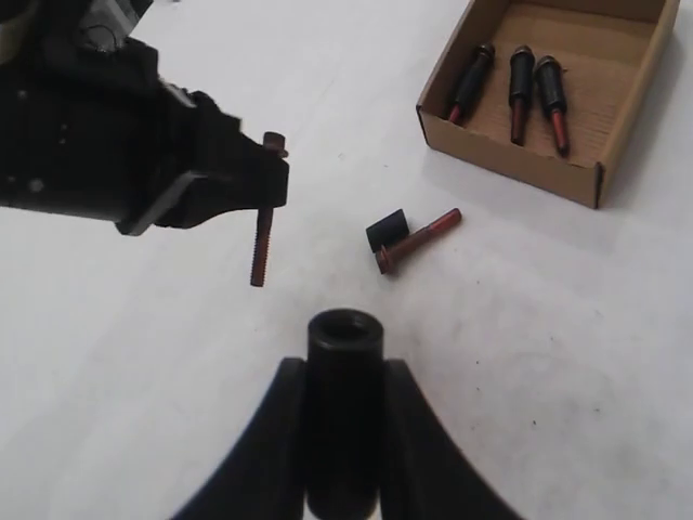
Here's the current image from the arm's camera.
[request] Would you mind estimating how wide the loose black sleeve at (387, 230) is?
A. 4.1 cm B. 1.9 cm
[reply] B. 1.9 cm
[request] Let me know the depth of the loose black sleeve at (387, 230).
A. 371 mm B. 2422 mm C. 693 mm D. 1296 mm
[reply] A. 371 mm
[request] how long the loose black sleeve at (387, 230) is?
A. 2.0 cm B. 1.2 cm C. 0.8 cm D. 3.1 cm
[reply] D. 3.1 cm
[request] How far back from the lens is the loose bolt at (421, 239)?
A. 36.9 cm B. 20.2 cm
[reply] A. 36.9 cm
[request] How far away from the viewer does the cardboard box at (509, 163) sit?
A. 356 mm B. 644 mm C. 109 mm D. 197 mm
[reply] A. 356 mm
